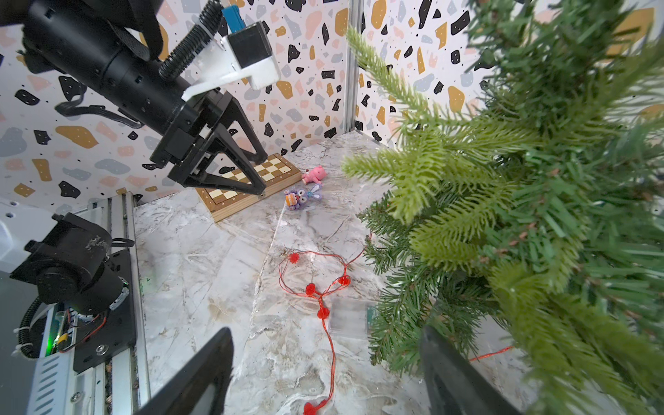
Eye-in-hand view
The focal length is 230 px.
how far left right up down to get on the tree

0.099 meters right, then 0.025 meters up

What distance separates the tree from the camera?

~0.123 meters

